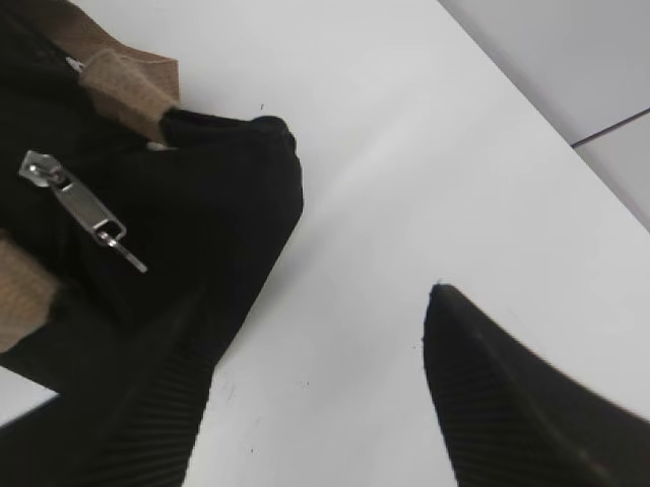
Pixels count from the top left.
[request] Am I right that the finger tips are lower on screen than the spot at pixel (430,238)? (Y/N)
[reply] Y
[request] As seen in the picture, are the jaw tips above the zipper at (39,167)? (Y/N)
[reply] N
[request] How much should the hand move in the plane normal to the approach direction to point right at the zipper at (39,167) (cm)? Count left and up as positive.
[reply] +7.8, +3.0
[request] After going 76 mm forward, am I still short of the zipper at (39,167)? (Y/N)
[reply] N
